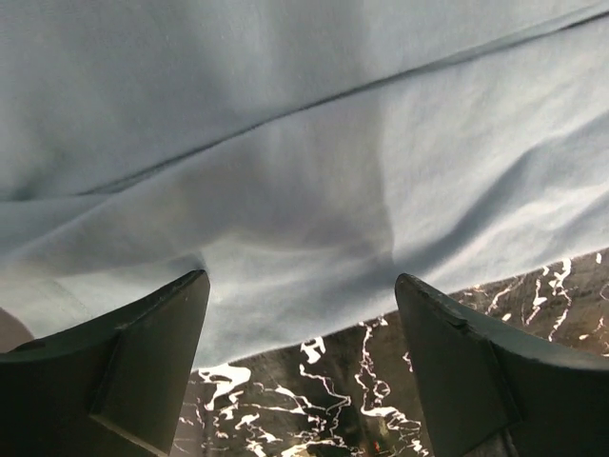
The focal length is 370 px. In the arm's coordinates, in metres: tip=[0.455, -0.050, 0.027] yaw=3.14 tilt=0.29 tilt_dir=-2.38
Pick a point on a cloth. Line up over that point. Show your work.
Cloth: at (307, 151)
Spot straight below the gripper: (297, 266)
Gap right in the picture ≈ 0.003 m
Gap up in the picture ≈ 0.053 m
Picture right, in the arm's axes = (cos(yaw), sin(yaw)) = (cos(3.14), sin(3.14)) = (-1.000, 0.002)
Picture up, in the arm's axes = (-sin(yaw), cos(yaw)) = (-0.002, -1.000)
Move = gap right * picture right + gap up * picture up = 0.003 * (-1.000, 0.002) + 0.053 * (-0.002, -1.000) = (-0.003, -0.053) m
Target = tip + move = (0.455, -0.050) + (-0.003, -0.053) = (0.452, -0.103) m
Length of the move = sqrt((-0.003)^2 + (-0.053)^2) = 0.053 m
Lined up already (within 0.02 m)? 0.053 >= 0.02, so no
